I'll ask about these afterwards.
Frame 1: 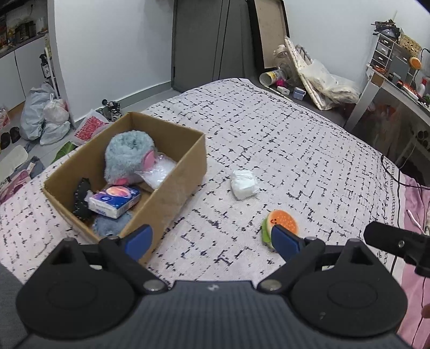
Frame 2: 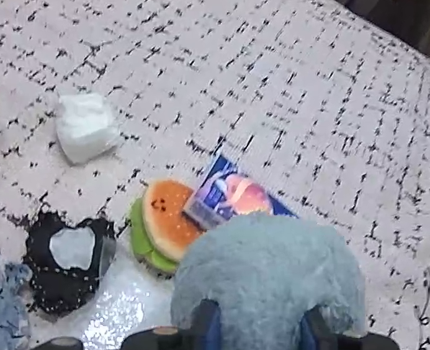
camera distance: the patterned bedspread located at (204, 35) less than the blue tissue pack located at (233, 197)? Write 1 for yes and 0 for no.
0

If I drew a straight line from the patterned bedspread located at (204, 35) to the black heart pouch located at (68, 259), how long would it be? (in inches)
11.5 inches

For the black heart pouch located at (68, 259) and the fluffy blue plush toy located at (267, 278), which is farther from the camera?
The black heart pouch

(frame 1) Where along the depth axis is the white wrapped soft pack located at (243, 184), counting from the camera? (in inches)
12.2 inches

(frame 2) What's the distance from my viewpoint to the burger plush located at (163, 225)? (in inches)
10.6 inches

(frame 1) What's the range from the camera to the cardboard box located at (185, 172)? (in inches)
10.2 inches

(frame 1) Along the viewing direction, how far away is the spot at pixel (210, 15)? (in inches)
40.0 inches

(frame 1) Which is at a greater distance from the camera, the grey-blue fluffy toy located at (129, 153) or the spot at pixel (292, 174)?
The spot at pixel (292, 174)

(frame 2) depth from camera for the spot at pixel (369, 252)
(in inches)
12.7 inches

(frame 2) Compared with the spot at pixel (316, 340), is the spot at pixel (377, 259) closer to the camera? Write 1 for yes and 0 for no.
0

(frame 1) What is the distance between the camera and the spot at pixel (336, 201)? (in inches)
12.7 inches

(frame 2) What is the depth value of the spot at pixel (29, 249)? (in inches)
10.0 inches

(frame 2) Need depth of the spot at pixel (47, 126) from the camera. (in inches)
12.8 inches

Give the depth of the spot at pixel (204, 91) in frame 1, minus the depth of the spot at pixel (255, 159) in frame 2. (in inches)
8.7 inches

